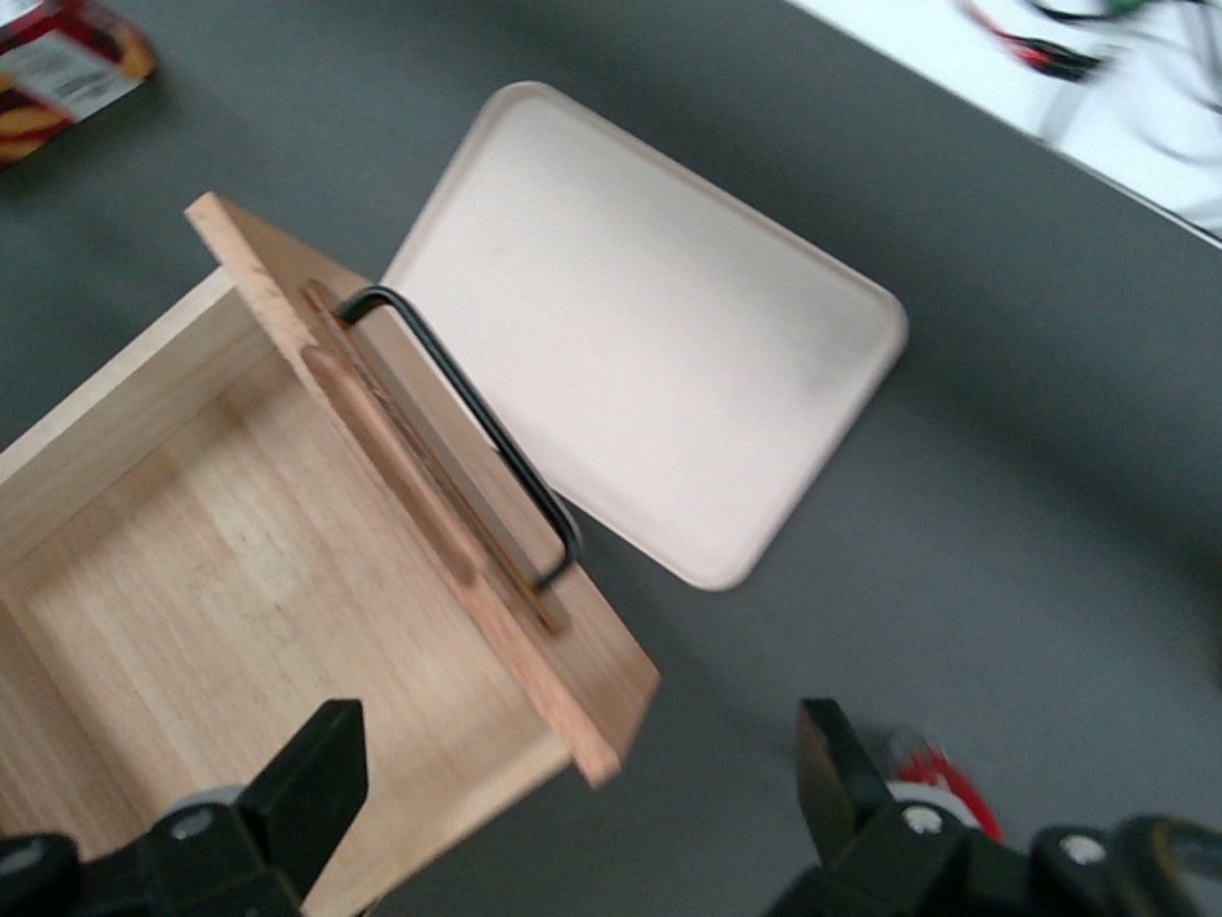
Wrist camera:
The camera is 587 millimeters above the tabletop.
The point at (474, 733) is 237 millimeters above the tabletop.
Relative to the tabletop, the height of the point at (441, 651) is 233 millimeters.
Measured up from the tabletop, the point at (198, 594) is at 226 millimeters.
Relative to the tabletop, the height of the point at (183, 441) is 226 millimeters.
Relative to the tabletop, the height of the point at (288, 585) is 227 millimeters.
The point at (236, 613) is 227 millimeters above the tabletop.
